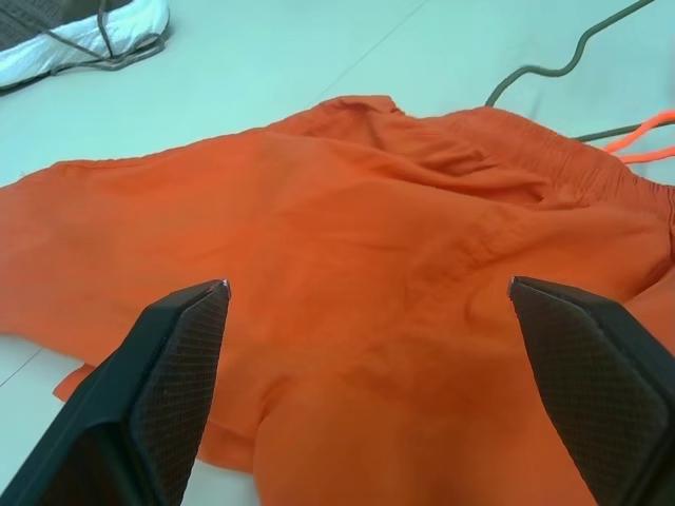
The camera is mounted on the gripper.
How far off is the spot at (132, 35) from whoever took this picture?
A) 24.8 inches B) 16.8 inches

B

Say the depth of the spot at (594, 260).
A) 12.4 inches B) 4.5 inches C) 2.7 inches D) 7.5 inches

D

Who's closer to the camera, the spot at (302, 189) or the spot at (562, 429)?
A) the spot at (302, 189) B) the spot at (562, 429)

B

